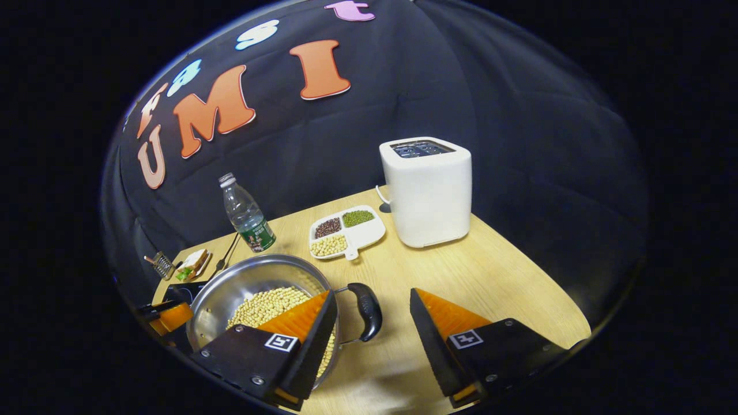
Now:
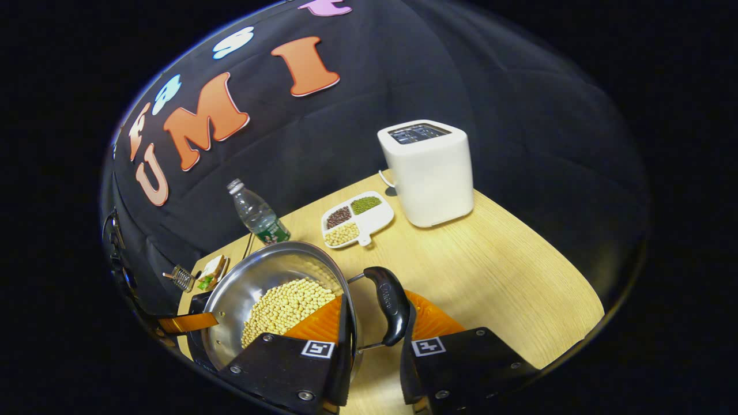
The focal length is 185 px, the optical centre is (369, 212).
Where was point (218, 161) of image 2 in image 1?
[217, 154]
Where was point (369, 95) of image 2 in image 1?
[377, 108]
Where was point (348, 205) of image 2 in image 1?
[339, 217]
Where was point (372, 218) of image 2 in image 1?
[362, 232]
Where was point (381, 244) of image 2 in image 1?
[368, 260]
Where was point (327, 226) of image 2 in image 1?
[315, 235]
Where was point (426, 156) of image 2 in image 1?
[427, 173]
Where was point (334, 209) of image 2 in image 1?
[325, 219]
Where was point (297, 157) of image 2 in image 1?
[296, 161]
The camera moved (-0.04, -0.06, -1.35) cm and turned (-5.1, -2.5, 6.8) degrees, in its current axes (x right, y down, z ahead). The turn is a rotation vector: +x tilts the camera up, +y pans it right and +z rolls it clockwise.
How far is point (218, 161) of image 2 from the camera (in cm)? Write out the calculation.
Same point in image 1: (217, 154)
Lens distortion: too large to triangulate
Depth by eye ≈ 44.9 cm
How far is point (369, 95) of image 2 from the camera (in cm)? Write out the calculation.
Same point in image 1: (377, 108)
Lens distortion: too large to triangulate
Depth by eye ≈ 49.5 cm
